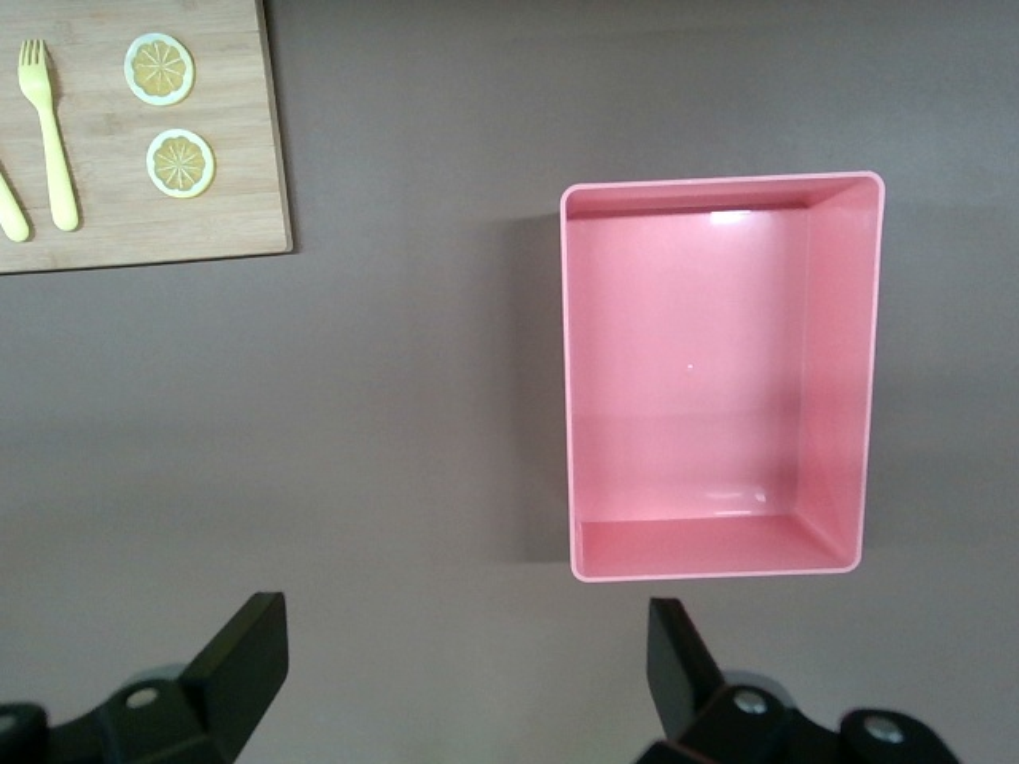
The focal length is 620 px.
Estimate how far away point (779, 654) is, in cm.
63.4
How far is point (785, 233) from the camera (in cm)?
55.8
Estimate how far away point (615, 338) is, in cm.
57.8
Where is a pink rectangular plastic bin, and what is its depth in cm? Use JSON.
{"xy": [720, 298], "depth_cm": 57.0}
